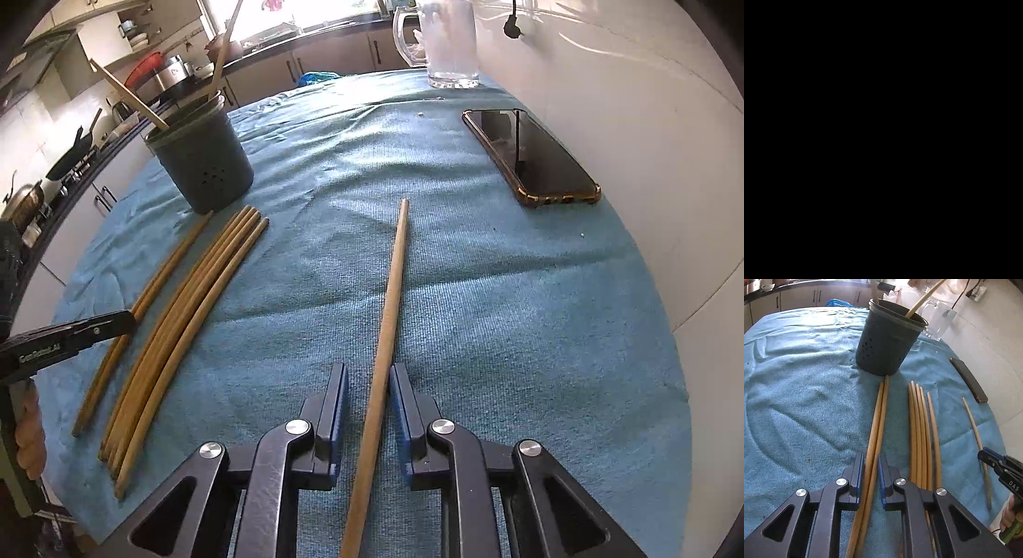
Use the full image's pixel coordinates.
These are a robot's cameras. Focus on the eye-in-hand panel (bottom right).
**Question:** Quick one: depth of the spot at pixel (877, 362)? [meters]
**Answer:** Maybe 0.174 m.

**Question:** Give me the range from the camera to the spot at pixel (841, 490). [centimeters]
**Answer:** I'd estimate 6.9 cm.

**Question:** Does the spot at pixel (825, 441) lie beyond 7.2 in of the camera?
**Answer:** No.

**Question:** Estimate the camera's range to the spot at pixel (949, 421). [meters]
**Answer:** Roughly 0.203 m from the viewpoint.

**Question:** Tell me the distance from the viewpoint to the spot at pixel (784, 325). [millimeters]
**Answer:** I'd say 197 mm.

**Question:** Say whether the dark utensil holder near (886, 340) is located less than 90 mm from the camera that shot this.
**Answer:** No.

